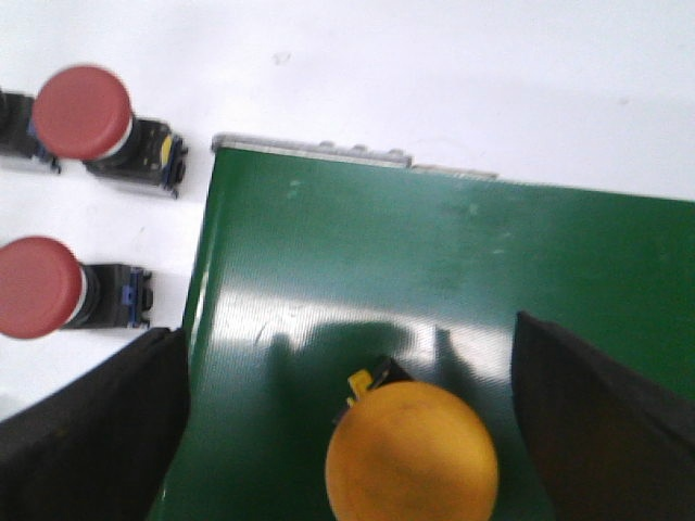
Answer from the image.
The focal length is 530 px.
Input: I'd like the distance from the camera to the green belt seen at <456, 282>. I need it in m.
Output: About 0.20 m.
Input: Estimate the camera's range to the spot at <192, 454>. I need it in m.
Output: About 0.19 m.
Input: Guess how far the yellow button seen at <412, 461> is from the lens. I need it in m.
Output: About 0.13 m.
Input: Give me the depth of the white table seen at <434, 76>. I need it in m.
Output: About 0.29 m.
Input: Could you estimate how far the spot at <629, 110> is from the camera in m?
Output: About 0.28 m.
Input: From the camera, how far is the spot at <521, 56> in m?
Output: About 0.29 m.
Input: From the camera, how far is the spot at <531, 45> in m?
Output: About 0.29 m.
